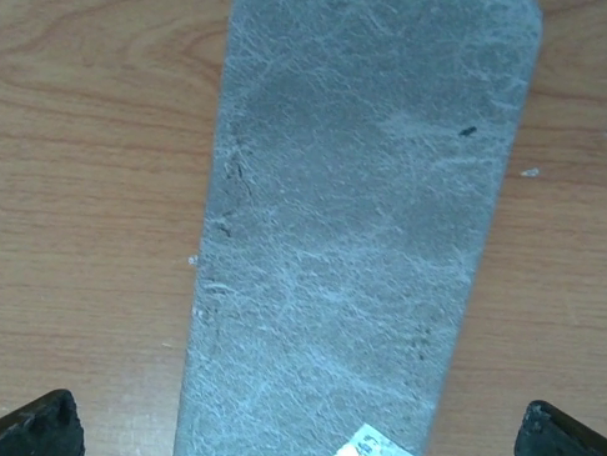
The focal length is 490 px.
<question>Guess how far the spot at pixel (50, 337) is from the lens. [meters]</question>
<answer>0.169</answer>
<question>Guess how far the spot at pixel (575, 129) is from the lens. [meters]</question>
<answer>0.134</answer>
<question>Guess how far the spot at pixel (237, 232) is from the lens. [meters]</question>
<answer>0.115</answer>
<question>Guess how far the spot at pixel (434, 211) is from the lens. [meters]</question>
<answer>0.108</answer>
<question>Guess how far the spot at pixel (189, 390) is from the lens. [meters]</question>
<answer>0.127</answer>
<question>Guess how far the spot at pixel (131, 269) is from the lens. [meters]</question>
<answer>0.159</answer>
